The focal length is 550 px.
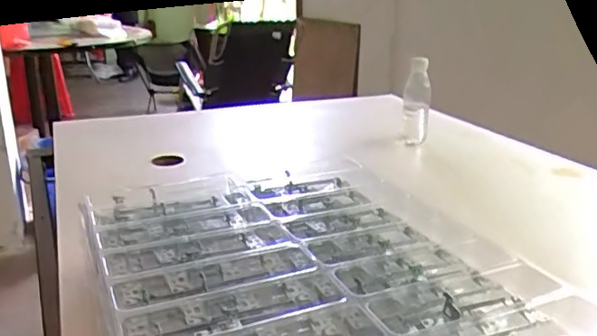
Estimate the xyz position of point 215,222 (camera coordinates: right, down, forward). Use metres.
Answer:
(-0.092, 0.061, 0.608)

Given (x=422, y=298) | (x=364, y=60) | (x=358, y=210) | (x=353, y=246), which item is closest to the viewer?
(x=422, y=298)

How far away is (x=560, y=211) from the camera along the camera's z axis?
0.928 meters

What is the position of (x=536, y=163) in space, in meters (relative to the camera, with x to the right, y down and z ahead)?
(0.404, -0.008, 0.930)

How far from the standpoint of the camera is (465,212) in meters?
1.016

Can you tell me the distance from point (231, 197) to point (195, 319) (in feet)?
0.843

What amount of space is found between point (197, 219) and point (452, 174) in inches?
23.77

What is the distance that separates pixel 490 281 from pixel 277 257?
19.0cm

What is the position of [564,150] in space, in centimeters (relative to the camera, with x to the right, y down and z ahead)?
(75.5, -5.0, 155.4)

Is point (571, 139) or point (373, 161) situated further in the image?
point (571, 139)

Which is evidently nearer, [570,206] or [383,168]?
[570,206]

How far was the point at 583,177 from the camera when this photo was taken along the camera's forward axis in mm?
910

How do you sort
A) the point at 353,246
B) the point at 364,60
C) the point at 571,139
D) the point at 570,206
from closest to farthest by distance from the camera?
1. the point at 353,246
2. the point at 570,206
3. the point at 571,139
4. the point at 364,60

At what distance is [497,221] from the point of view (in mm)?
975

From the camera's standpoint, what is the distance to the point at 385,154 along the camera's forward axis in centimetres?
107.3

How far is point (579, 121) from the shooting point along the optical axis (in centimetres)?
152.2

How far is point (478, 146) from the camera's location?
0.960 metres

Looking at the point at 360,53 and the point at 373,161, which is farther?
the point at 360,53

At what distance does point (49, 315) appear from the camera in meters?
0.589

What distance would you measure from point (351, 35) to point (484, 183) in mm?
1987

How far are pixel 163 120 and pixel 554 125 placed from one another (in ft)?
3.444

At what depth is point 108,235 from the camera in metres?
0.560

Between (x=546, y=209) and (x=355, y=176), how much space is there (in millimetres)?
437
